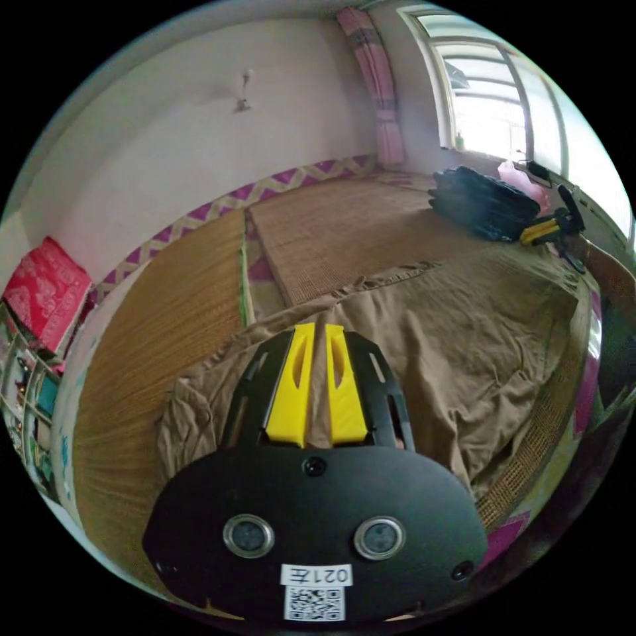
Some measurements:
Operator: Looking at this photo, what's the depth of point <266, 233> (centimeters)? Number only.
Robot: 78.9
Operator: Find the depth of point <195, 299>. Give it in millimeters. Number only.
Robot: 544
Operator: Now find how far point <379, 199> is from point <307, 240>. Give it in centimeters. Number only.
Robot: 56.2
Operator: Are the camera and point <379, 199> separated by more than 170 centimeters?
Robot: No
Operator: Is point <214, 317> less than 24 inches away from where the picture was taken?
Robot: Yes
